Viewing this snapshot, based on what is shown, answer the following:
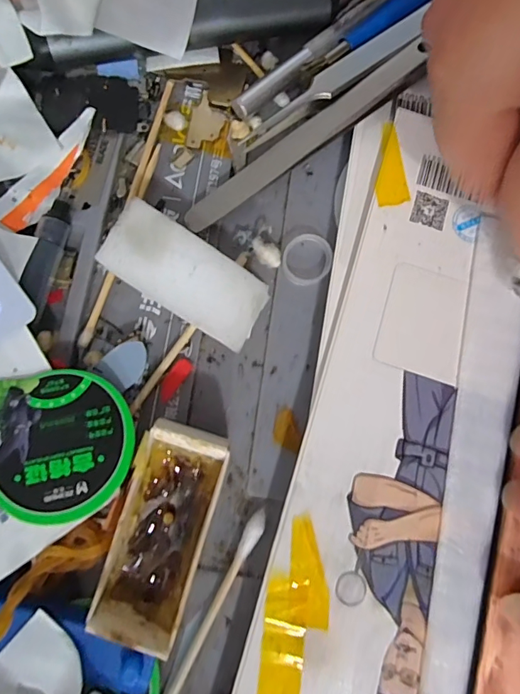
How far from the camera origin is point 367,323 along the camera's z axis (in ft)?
0.431

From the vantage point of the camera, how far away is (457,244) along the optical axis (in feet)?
0.437

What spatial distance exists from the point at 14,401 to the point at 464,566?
12.4 cm

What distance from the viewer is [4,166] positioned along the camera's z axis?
13.0 cm

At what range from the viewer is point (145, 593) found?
0.124 m

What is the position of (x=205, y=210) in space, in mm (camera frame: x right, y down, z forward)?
(-17, -44, 136)

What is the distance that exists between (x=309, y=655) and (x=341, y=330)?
8.0 centimetres

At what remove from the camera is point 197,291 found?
0.120 meters

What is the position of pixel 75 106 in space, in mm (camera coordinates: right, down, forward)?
(-60, -79, 134)

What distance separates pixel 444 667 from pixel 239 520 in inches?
2.34

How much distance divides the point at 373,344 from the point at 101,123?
11.0 cm

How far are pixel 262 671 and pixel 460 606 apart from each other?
51 millimetres

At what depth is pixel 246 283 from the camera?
123 mm

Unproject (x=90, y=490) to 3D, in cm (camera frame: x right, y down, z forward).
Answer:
(-4.4, 3.4, 12.3)

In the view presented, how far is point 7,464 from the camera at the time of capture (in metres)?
0.121

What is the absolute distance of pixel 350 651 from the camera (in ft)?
0.410

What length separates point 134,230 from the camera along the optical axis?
0.389 ft

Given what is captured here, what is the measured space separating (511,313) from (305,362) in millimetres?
61
